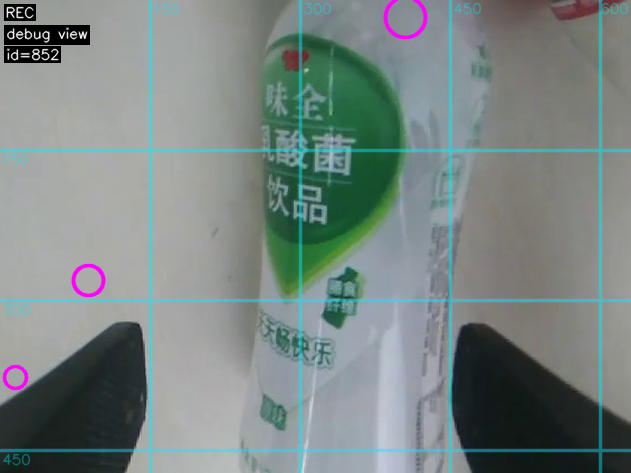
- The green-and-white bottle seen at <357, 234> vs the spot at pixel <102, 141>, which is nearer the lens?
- the green-and-white bottle seen at <357, 234>
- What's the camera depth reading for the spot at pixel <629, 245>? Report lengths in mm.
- 232 millimetres
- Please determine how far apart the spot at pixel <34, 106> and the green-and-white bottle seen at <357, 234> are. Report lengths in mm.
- 121 millimetres
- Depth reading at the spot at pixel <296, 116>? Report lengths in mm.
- 135 millimetres
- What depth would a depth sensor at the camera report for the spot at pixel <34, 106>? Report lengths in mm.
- 181 millimetres
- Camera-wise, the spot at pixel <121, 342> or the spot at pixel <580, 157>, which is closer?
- the spot at pixel <121, 342>
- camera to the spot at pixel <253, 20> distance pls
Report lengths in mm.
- 189 millimetres
